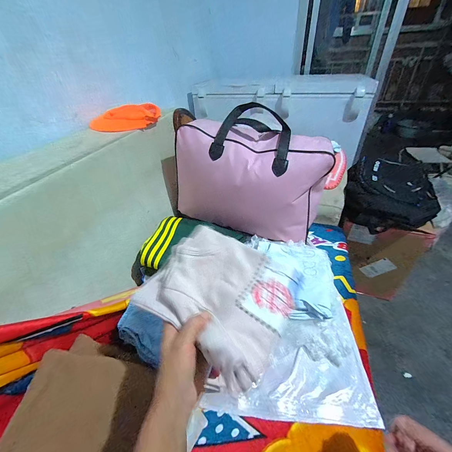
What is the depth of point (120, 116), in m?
0.73
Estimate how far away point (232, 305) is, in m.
0.30
